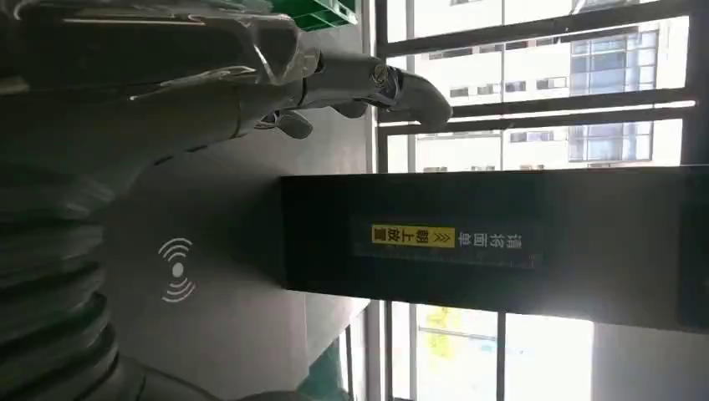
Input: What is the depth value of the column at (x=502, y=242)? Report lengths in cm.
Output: About 35.7 centimeters
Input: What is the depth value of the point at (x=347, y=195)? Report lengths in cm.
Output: About 41.9 centimeters
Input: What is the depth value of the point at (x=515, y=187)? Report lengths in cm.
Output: About 34.7 centimeters
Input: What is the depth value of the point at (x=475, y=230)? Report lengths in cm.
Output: About 36.5 centimeters
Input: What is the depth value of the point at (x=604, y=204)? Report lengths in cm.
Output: About 32.0 centimeters
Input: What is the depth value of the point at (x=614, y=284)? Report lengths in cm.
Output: About 32.2 centimeters
